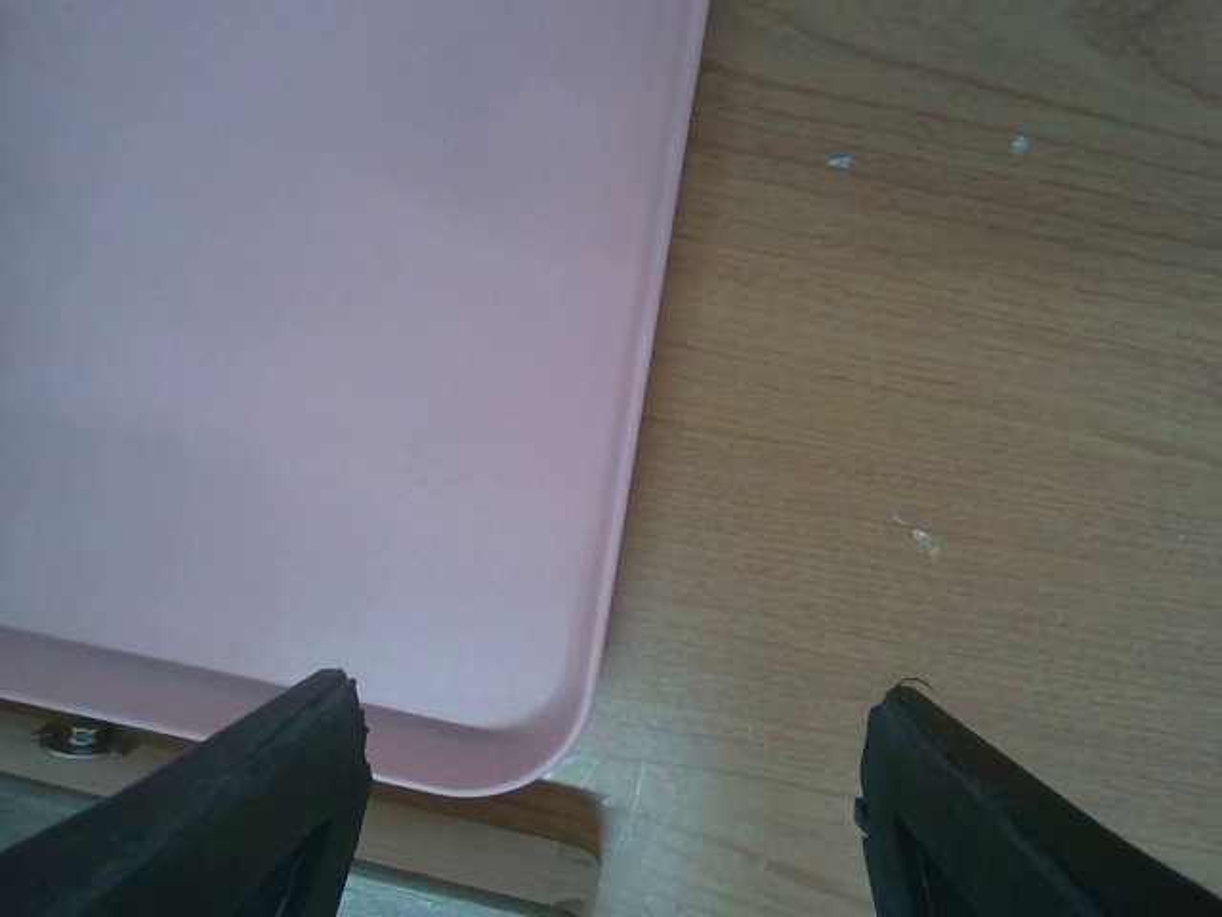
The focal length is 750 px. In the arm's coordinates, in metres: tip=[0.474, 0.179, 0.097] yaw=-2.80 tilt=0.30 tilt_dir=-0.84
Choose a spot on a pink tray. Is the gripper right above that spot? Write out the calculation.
Pink tray: pixel (333, 249)
Spot straight below the gripper: (664, 543)
Error right in the picture ~ -0.077 m
Error up in the picture ~ 0.068 m
Picture right, in the arm's axes = (cos(yaw), sin(yaw)) = (cos(-2.80), sin(-2.80)) = (-0.942, -0.335)
Picture up, in the arm's axes = (-sin(yaw), cos(yaw)) = (0.335, -0.942)
Move = error right * picture right + error up * picture up = -0.077 * (-0.942, -0.335) + 0.068 * (0.335, -0.942) = (0.095, -0.038) m
Target = tip + move = (0.474, 0.179) + (0.095, -0.038) = (0.569, 0.141) m
Length of the move = sqrt(0.095**2 + (-0.038)**2) = 0.102 m
Lined up (within 0.02 m)? 0.102 >= 0.02, so no
